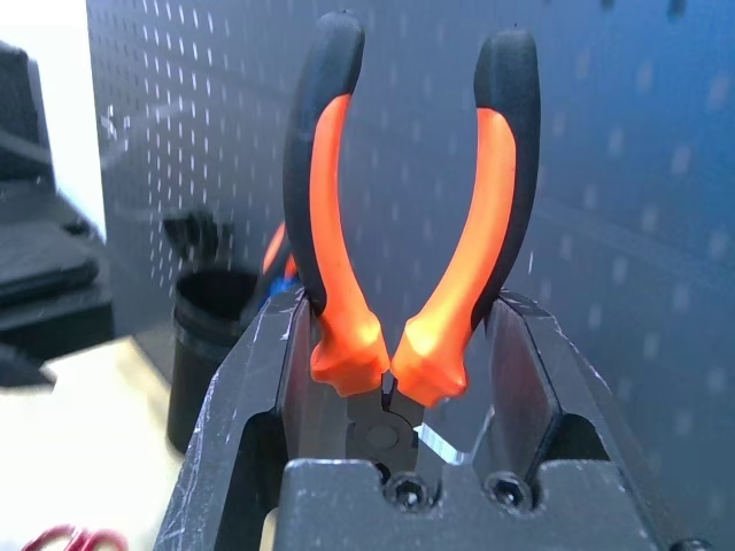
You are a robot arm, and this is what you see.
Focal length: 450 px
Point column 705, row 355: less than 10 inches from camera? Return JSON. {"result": true}
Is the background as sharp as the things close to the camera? No, the background is noticeably blurrier than the nearby gripper and tool.
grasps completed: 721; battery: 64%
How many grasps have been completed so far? So far, 721 grasps have been completed.
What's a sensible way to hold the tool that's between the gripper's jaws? Hold it by the padded handles and keep fingers away from the metal jaws.
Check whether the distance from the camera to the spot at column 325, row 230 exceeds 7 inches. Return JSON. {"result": false}
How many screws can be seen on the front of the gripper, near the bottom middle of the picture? Two screws
